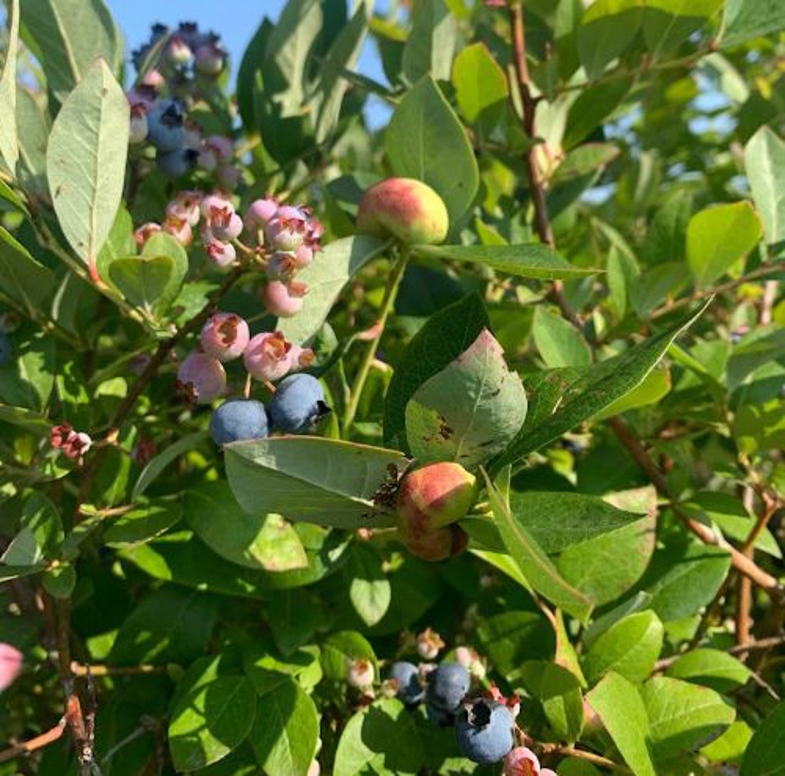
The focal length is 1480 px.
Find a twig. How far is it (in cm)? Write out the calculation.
Position in the image: (376, 338)
Edges: (344, 431), (405, 247)
Size in the image = sqrt((405 - 344)^2 + (431 - 247)^2) = 194 px
Actual size ≈ 4.3 cm
Distance from the camera = focal length * actual size / size in the image = 1480 * 4.3 / 194 = 32.8 cm
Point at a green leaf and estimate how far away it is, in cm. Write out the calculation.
Position in the image: (595, 391)
Edges: (492, 468), (710, 300)
Size in the image = sqrt((710 - 492)^2 + (468 - 300)^2) = 275 px
Actual size ≈ 5.0 cm
Distance from the camera = focal length * actual size / size in the image = 1480 * 5.0 / 275 = 26.9 cm
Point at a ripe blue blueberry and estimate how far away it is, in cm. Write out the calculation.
Position in the image: (485, 731)
Edges: (484, 764), (487, 699)
Size in the image = sqrt((487 - 484)^2 + (764 - 699)^2) = 65 px
Actual size ≈ 1.4 cm
Distance from the camera = focal length * actual size / size in the image = 1480 * 1.4 / 65 = 31.9 cm
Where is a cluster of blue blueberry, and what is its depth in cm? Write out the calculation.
Position in the image: (457, 709)
Edges: (393, 663), (511, 748)
Size in the image = sqrt((511 - 393)^2 + (748 - 663)^2) = 145 px
Actual size ≈ 3.2 cm
Distance from the camera = focal length * actual size / size in the image = 1480 * 3.2 / 145 = 32.7 cm
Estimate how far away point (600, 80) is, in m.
0.400
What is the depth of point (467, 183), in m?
0.337
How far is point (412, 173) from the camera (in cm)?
34.0
